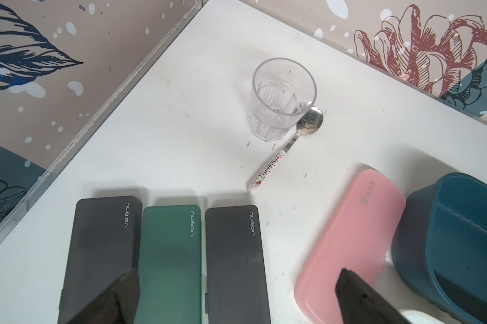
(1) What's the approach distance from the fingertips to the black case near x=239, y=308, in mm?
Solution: That'd be 80 mm.
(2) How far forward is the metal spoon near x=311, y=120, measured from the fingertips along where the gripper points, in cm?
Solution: 26.7 cm or so.
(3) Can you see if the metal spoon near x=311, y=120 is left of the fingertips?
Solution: Nope
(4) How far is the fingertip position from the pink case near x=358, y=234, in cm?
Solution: My estimate: 25.9 cm.
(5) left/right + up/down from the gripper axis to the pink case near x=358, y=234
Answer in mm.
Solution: You'd move 163 mm to the right and 129 mm down.
